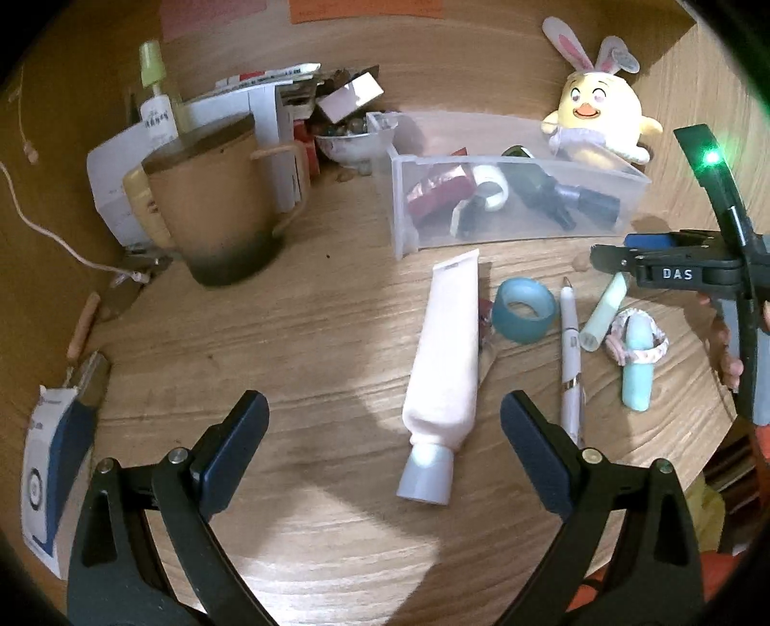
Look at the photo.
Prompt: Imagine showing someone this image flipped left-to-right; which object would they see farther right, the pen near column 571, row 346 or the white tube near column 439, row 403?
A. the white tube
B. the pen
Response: A. the white tube

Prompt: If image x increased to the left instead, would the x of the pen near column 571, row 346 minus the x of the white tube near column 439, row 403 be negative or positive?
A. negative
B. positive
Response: A. negative

